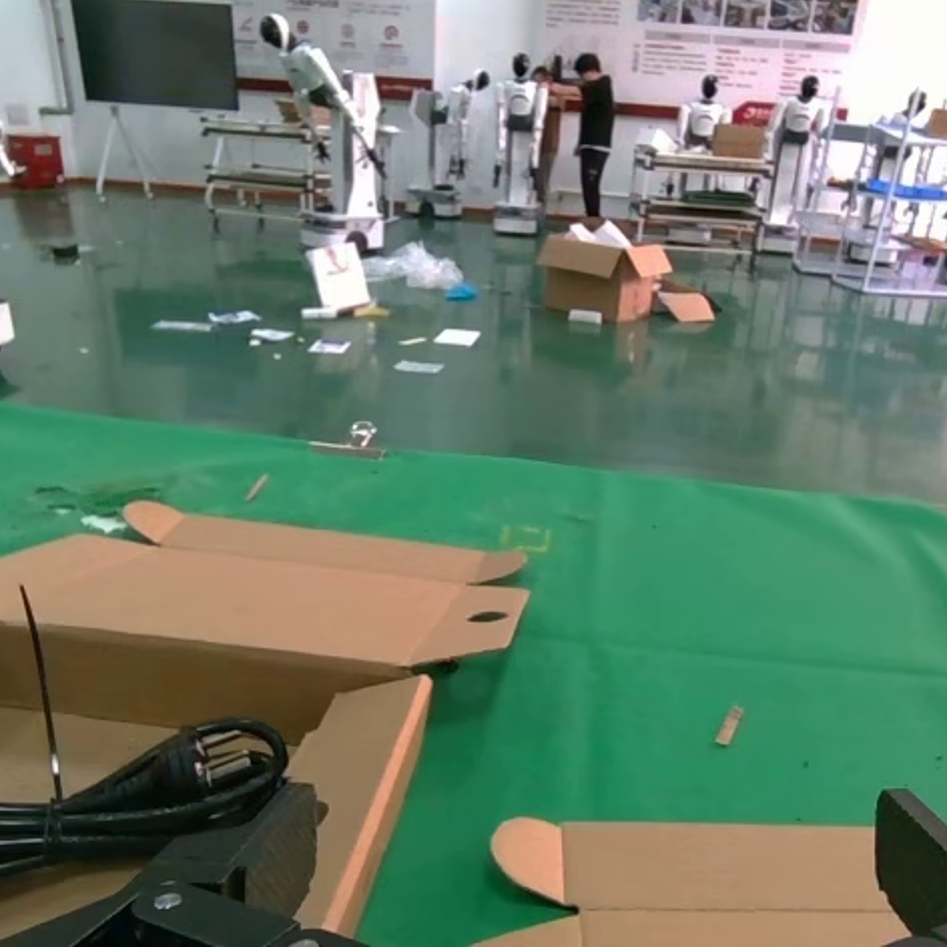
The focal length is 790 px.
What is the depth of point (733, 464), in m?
2.675
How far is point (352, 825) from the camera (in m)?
0.295
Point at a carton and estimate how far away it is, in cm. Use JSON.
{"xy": [606, 279], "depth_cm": 403.7}
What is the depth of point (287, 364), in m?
3.238
